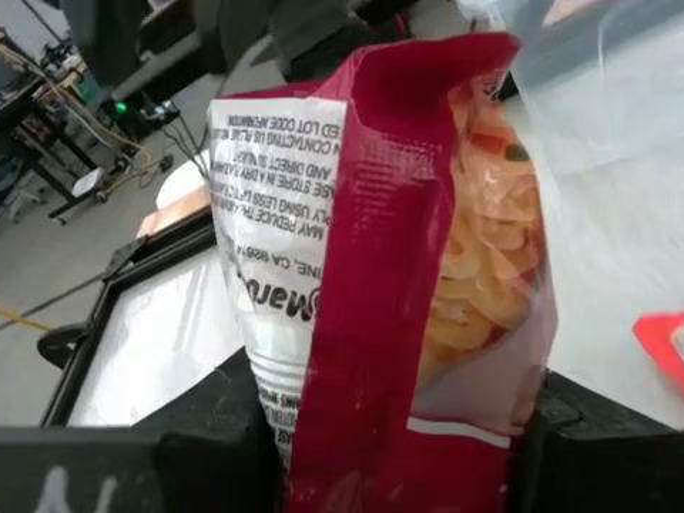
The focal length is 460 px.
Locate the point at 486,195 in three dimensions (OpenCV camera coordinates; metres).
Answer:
(0.019, -0.008, 0.063)

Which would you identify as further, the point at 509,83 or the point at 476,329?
the point at 509,83

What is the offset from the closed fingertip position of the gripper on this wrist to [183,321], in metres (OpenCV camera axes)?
(-0.172, 0.047, 0.363)

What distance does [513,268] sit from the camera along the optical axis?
62mm

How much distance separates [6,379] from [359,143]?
3.126 metres

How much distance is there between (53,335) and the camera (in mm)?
526

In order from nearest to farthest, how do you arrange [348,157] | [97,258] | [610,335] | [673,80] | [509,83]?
[348,157]
[610,335]
[673,80]
[509,83]
[97,258]

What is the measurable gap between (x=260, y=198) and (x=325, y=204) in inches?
0.40

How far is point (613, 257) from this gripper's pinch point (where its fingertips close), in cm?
23.7

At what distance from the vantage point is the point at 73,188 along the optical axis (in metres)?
4.153

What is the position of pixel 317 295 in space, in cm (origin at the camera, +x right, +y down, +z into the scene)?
(-0.3, 0.5, 6.2)

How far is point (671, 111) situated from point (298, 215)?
0.381 m

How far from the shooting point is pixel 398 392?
6.1cm

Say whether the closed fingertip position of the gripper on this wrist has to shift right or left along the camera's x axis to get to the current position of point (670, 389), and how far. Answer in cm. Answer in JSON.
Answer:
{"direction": "right", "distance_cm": 15.0}

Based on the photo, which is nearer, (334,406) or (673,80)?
(334,406)

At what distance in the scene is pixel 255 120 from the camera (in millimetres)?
65

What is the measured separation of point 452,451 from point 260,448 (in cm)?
2.6

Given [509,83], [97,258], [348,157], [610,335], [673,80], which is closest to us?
[348,157]

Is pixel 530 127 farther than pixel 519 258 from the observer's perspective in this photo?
Yes

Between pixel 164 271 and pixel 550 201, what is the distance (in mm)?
442

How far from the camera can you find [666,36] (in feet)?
1.306

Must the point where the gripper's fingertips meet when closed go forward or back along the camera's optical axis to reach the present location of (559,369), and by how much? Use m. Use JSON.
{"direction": "forward", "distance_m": 0.146}

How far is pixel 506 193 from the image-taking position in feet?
0.207

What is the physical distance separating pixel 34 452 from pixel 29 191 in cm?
580.2

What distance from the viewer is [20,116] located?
389.5 cm

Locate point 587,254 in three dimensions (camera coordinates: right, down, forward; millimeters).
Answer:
(155, -1, 294)

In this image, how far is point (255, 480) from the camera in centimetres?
6.2
